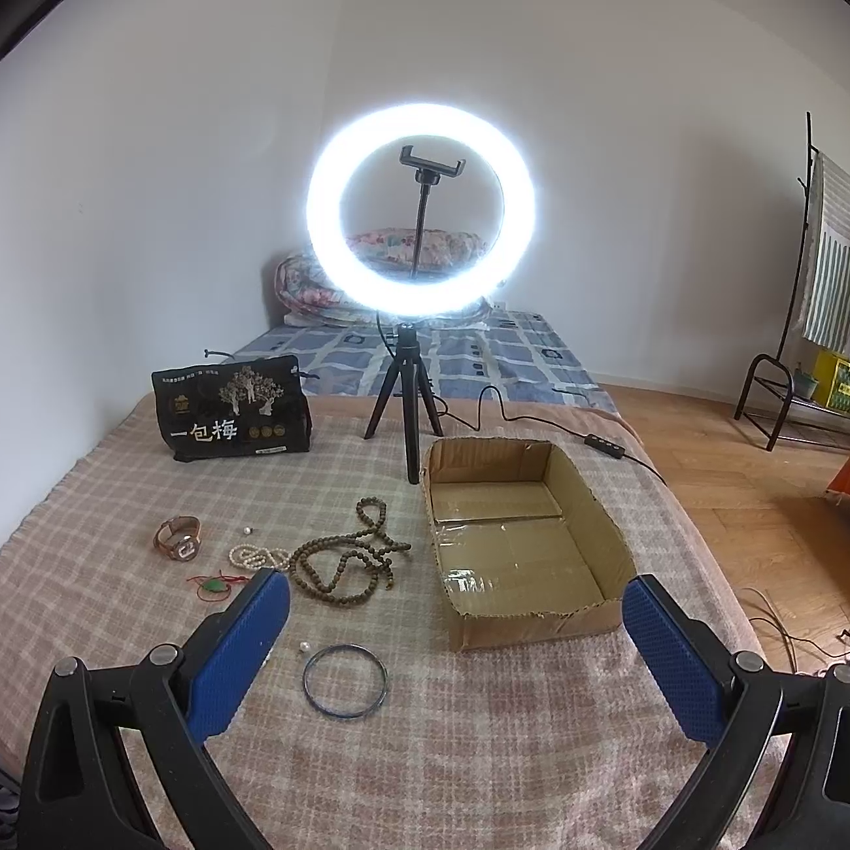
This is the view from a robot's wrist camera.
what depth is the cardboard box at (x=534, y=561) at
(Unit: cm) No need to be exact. 40 centimeters.
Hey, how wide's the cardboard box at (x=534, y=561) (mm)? 185 millimeters.
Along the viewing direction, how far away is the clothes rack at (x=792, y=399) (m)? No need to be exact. 1.34 meters.
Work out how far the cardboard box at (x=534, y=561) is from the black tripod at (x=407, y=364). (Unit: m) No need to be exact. 0.29 meters.
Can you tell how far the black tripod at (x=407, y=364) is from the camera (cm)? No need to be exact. 51 centimeters.
